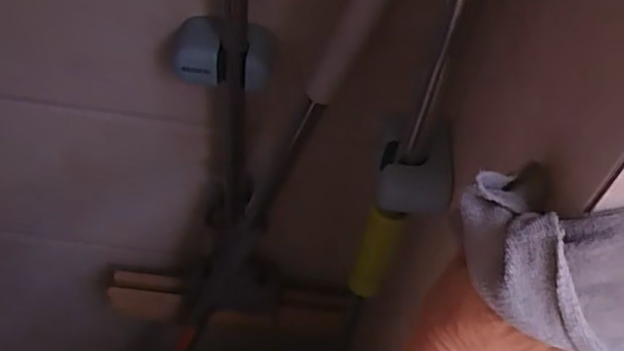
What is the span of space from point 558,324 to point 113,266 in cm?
88.3

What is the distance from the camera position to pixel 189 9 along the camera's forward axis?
2.051 ft

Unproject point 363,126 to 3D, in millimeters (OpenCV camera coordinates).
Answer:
(63, -59, 736)

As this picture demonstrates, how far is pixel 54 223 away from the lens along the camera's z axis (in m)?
0.969

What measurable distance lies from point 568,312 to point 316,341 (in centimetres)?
93.5

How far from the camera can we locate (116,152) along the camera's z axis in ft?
2.684

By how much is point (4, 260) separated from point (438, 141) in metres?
0.880

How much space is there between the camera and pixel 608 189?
9.76 inches

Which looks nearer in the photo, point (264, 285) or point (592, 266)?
point (592, 266)

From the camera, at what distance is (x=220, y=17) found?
62.4cm

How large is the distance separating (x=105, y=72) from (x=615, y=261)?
0.606 m

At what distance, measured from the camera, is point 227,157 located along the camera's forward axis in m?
0.792

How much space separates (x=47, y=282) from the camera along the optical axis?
1115 mm

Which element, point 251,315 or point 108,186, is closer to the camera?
point 108,186

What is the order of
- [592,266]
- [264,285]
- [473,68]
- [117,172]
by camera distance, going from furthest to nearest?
[264,285]
[117,172]
[473,68]
[592,266]

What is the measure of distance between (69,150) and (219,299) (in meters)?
0.304

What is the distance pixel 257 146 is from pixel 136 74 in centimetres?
16.4

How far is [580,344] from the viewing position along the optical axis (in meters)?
0.270

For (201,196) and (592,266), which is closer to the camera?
(592,266)

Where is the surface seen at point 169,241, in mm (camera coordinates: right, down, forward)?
(-226, 105, 968)

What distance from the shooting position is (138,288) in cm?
97.9

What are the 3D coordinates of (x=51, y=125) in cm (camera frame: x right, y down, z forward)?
(-33.5, -6.4, 79.2)

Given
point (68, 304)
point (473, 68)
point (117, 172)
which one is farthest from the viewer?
point (68, 304)
